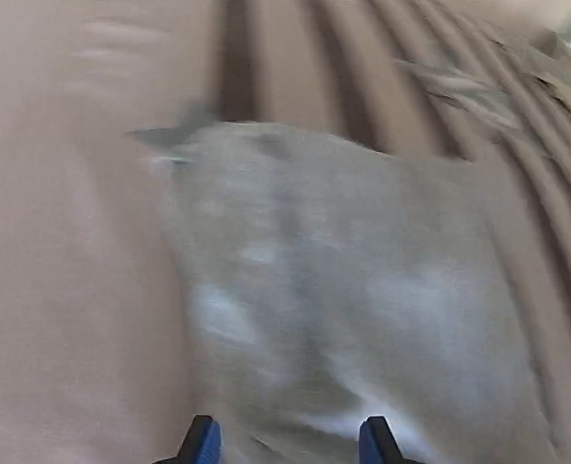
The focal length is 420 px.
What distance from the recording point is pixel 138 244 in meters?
0.17

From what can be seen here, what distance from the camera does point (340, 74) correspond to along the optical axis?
302 mm

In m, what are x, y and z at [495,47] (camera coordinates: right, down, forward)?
(0.283, -0.272, 0.495)

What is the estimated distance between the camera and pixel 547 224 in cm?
28.2

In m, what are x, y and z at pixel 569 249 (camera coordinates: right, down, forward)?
(0.220, 0.002, 0.275)

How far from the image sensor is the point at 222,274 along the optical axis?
17.1 centimetres

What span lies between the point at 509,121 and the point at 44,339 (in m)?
0.41

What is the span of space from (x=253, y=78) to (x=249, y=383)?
19.7 centimetres

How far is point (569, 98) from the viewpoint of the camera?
0.51 metres

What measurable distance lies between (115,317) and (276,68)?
0.671 ft

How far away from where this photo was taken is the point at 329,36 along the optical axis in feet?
1.11

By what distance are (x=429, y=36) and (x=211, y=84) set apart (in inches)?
11.54

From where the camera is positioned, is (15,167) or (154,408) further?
(15,167)

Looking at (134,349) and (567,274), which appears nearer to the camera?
(134,349)

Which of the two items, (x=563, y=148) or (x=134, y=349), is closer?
(x=134, y=349)

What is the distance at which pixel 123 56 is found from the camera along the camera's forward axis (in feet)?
0.83

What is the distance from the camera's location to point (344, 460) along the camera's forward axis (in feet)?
0.45
